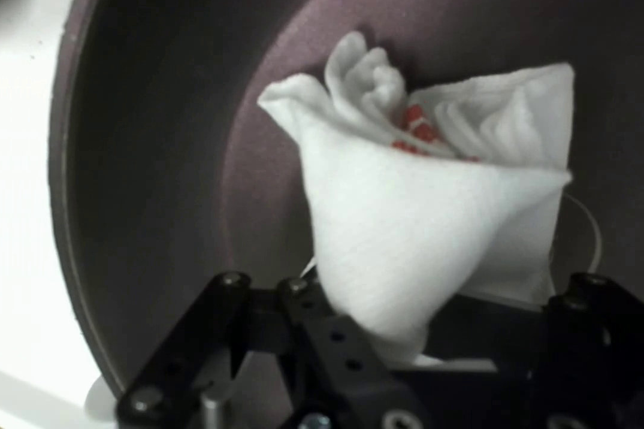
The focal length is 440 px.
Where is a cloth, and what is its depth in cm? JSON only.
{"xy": [395, 226], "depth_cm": 11.3}
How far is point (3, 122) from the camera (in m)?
0.211
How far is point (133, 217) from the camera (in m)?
0.173
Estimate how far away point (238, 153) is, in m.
0.183
